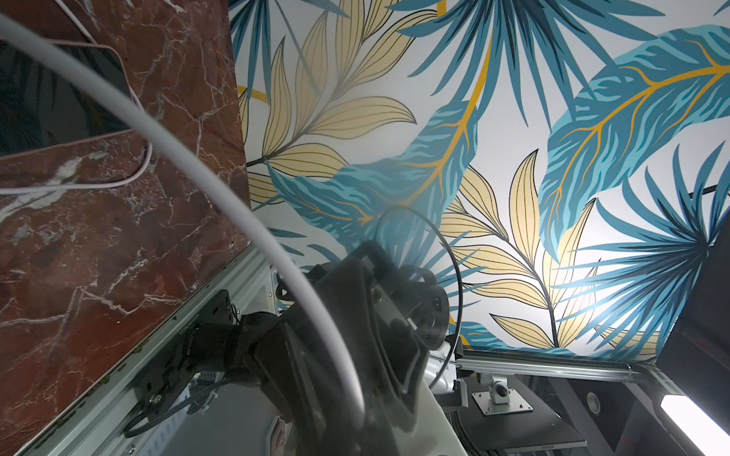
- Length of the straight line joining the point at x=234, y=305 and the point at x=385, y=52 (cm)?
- about 53.2 cm
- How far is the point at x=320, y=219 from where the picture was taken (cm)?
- about 69.9 cm
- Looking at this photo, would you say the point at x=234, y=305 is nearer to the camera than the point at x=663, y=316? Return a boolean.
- true
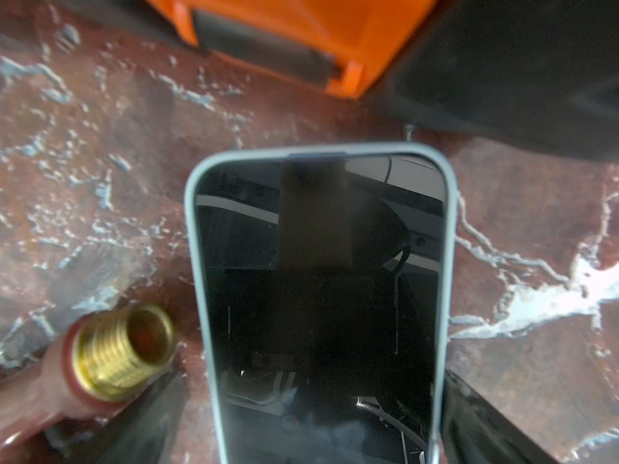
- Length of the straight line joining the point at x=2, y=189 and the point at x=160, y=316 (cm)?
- about 6.4 cm
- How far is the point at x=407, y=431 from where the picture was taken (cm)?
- about 9.0 cm
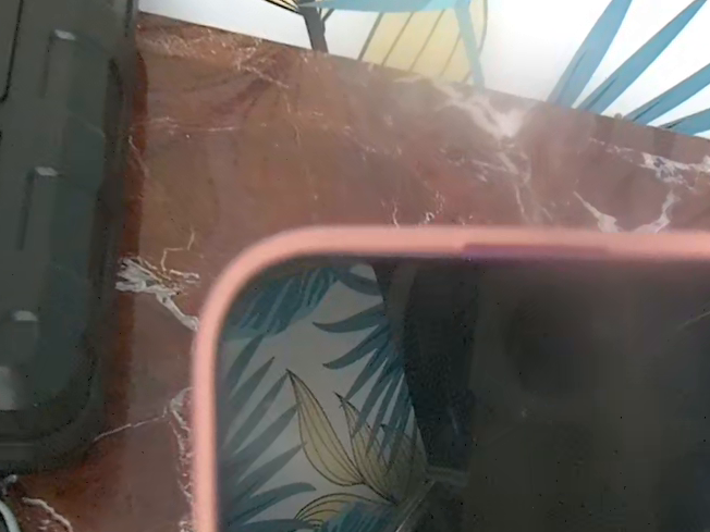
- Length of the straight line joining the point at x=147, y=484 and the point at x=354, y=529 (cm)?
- about 28.1 cm
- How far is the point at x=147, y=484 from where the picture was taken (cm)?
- about 33.6 cm
